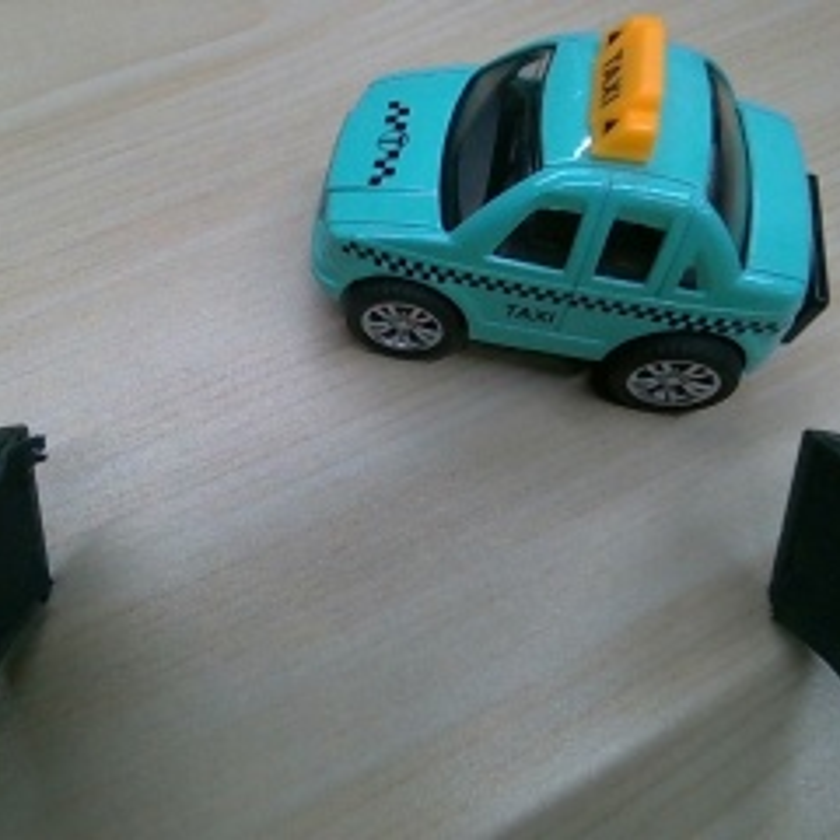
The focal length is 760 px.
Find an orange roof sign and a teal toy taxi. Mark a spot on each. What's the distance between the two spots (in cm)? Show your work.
Orange roof sign: at (635, 43), depth ~ 8.7 cm
Teal toy taxi: at (568, 208), depth ~ 8.8 cm
Difference across the image ~ 2.1 cm
Depth difference = 8.8 - 8.7 = 0.1 cm
Straight-line distance = sqrt(difference across the image**2 + depth difference**2) = sqrt(2.1**2 + 0.1**2) = 2.1 cm
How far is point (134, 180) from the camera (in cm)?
12.9
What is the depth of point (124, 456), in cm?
10.8
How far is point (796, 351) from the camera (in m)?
0.11
